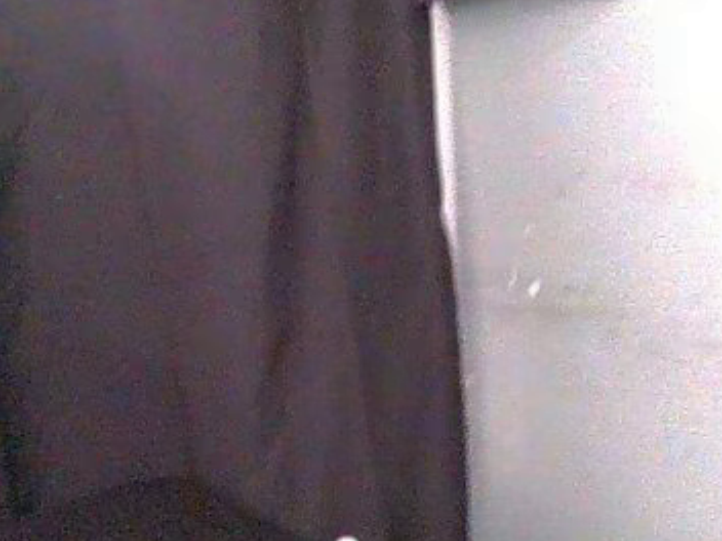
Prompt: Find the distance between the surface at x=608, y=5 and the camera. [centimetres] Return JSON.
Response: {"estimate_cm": 71.7}

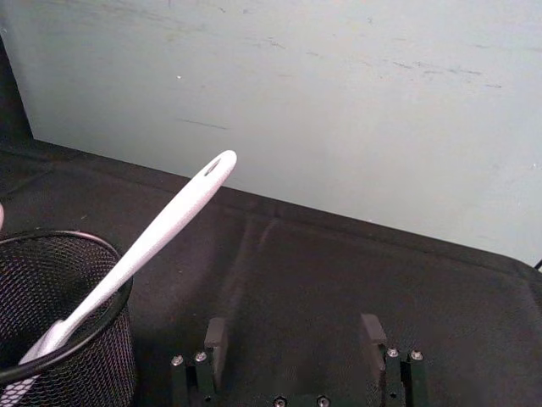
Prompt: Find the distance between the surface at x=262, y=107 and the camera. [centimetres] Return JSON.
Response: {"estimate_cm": 68.5}

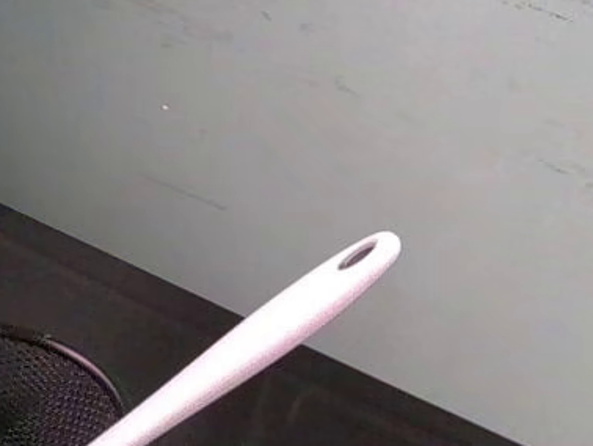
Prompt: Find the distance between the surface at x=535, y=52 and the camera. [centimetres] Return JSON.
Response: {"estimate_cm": 62.3}

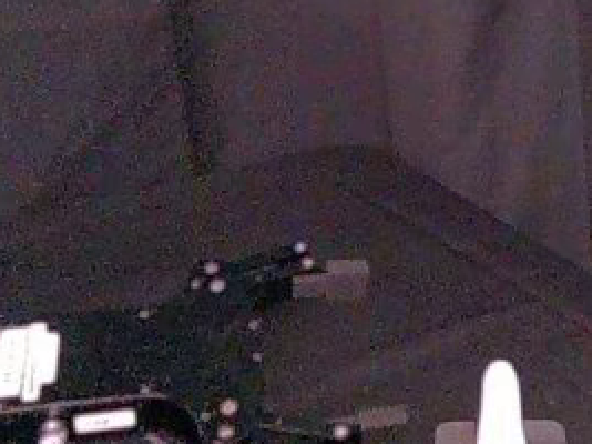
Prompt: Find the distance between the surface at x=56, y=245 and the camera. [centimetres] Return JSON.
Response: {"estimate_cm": 74.0}

